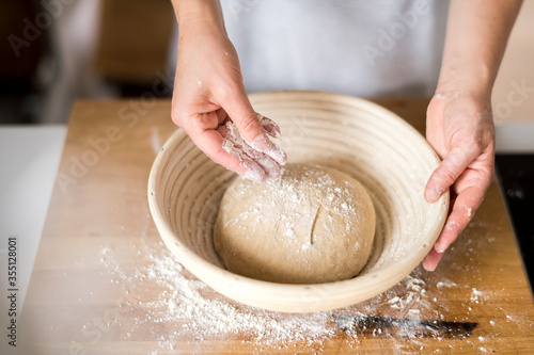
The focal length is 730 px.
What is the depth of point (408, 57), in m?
0.771
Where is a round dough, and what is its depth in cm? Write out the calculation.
Position in the image: (297, 226)
Edge pixels: (214, 232), (374, 222)
Apparent size = sqrt((374 - 214)^2 + (232 - 222)^2) = 160 px
True size ≈ 13.0 cm
Distance = focal length * true size / apparent size = 730 * 13.0 / 160 = 59.3 cm
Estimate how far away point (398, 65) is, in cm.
77.8
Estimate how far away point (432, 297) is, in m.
0.600
